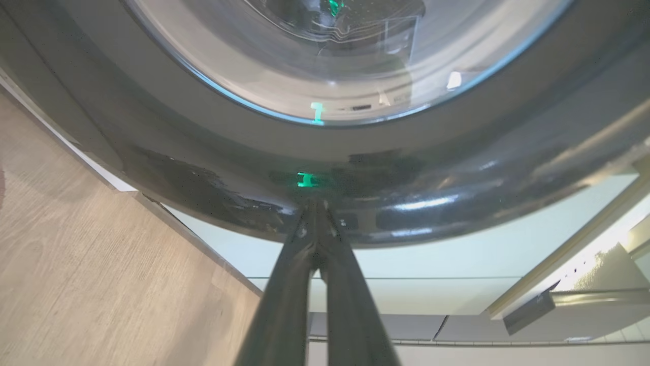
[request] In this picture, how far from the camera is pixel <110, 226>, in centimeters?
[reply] Roughly 46.4 cm.
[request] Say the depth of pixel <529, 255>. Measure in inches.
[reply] Roughly 21.1 in.
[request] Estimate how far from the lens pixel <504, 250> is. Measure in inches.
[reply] Roughly 20.4 in.
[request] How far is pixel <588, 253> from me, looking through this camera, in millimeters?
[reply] Roughly 467 mm.
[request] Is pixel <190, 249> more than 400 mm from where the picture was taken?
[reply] Yes.
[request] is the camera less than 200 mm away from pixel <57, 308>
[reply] No.
